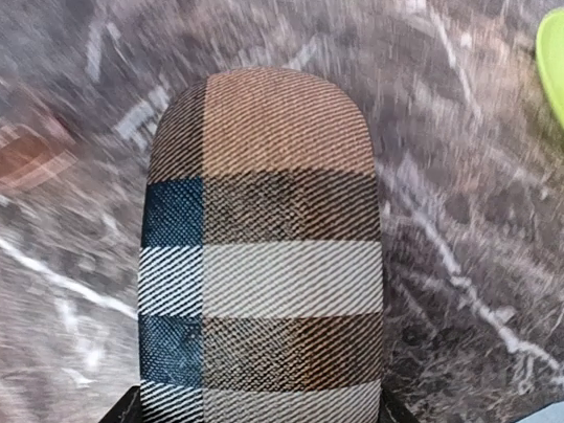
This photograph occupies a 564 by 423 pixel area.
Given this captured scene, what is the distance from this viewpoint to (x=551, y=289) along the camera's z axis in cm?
15.6

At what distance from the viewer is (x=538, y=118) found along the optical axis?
0.180 m

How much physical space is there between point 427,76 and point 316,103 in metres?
0.139

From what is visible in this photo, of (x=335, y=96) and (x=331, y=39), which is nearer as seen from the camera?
(x=335, y=96)

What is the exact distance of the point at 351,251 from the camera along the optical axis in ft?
0.240

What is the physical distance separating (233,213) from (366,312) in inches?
1.37

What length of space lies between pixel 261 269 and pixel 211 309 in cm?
1.3

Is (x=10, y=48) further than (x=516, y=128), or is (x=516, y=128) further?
(x=10, y=48)

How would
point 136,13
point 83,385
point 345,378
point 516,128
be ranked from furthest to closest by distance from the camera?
point 136,13, point 516,128, point 83,385, point 345,378

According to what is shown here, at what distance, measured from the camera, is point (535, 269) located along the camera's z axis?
0.159 metres

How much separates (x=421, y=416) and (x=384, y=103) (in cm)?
16.1

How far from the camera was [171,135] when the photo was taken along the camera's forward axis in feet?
0.276

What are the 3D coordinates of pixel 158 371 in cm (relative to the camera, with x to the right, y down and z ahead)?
(-2.7, 3.5, 7.1)

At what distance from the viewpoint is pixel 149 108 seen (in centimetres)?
19.1

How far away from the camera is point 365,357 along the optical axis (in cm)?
6.9

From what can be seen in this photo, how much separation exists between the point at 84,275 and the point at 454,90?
0.759ft

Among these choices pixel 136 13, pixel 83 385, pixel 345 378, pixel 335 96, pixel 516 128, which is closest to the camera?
pixel 345 378

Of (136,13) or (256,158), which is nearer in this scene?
(256,158)

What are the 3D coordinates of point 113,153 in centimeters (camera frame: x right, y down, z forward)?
(-9.4, -3.3, 18.4)

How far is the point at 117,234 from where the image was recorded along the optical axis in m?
0.173

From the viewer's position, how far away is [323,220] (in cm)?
7.4

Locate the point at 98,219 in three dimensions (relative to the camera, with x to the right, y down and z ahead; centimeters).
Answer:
(-9.8, 0.4, 17.5)
